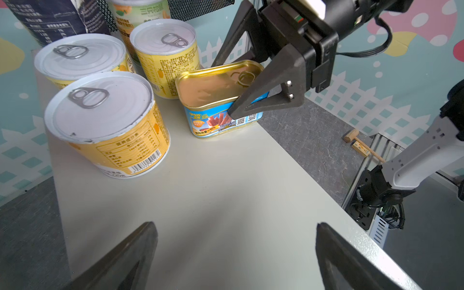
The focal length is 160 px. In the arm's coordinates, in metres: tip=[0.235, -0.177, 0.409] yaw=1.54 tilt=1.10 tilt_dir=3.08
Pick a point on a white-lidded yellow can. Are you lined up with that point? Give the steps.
White-lidded yellow can: at (163, 39)
Spot straight below the gripper: (229, 244)
Offset right in the image ≈ -0.083 m
Offset up in the image ≈ 0.188 m
Image right, in the arm's axes = (cos(yaw), sin(yaw)) = (cos(1.54), sin(1.54)) = (0.031, 1.000)
Image up, in the arm's axes = (-sin(yaw), cos(yaw)) = (-1.000, 0.031)
Move = offset right × image right + offset up × image up = -0.083 × (0.031, 1.000) + 0.188 × (-1.000, 0.031) = (-0.191, -0.077) m
Target = tip + move = (0.235, -0.177) + (-0.191, -0.077) = (0.044, -0.254) m
Length of the move = √((-0.191)² + (-0.077)²) = 0.206 m
Lined up (within 0.02 m)? 0.206 ≥ 0.02, so no
